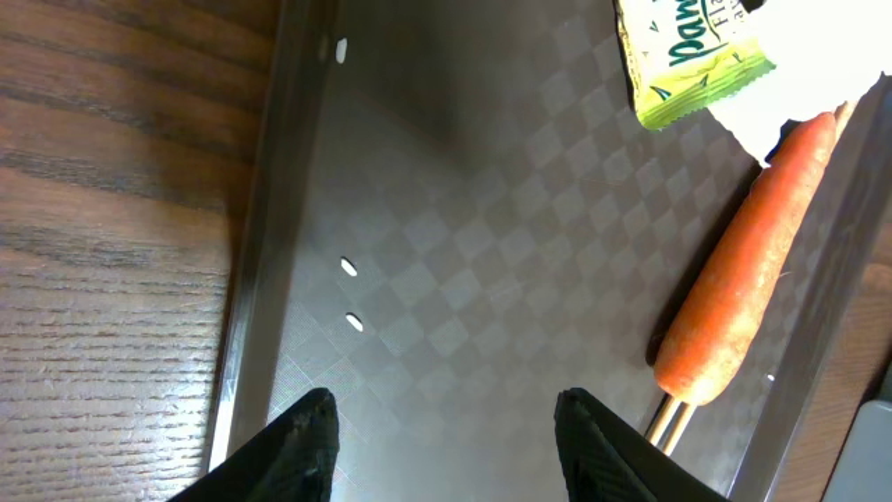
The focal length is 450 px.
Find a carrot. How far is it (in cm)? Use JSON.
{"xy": [711, 335], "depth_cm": 18.6}
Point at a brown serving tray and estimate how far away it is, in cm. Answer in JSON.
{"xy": [466, 169], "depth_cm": 14.4}
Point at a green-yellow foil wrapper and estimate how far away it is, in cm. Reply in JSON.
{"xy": [694, 57], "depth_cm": 16.1}
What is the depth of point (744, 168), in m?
0.20
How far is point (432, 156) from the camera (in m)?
0.14
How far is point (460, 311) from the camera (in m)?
0.16
